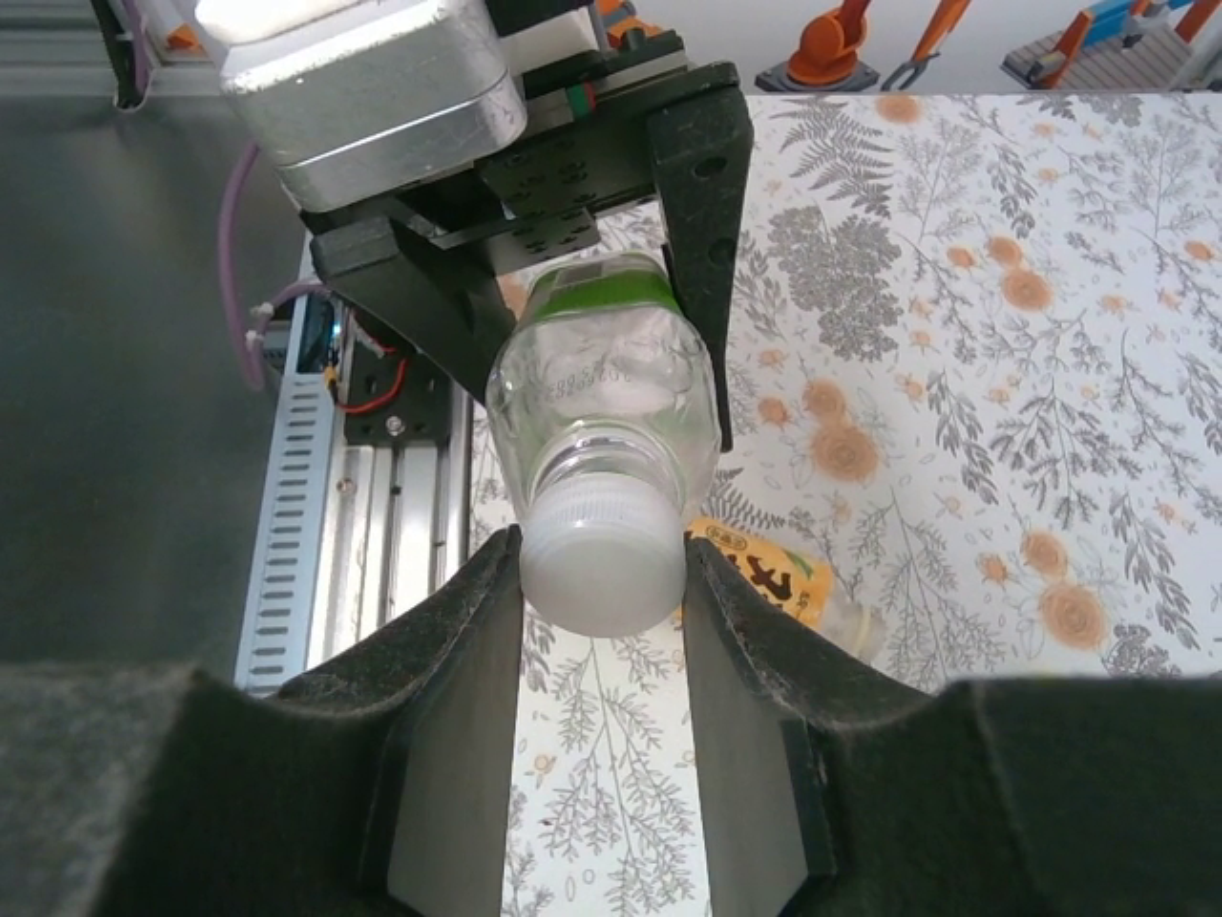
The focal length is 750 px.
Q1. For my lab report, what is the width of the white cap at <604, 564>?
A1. 0.029m

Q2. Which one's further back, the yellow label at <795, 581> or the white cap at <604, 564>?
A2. the yellow label

